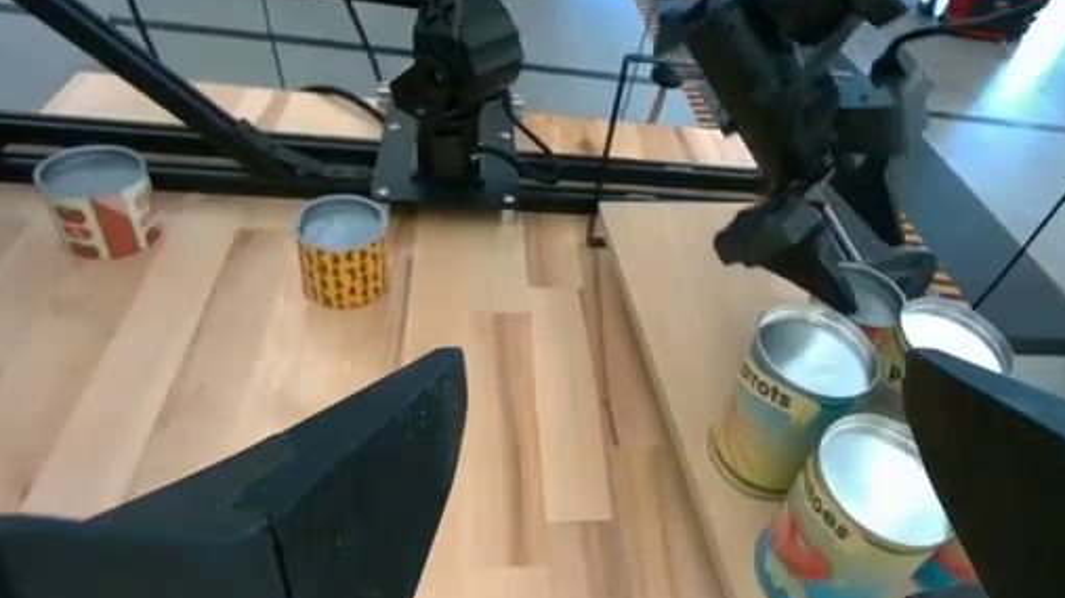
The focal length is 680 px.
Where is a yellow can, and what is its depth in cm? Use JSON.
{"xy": [345, 221], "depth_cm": 50.8}
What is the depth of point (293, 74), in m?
2.225
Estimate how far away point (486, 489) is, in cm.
42.0
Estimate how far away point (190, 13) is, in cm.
232.0
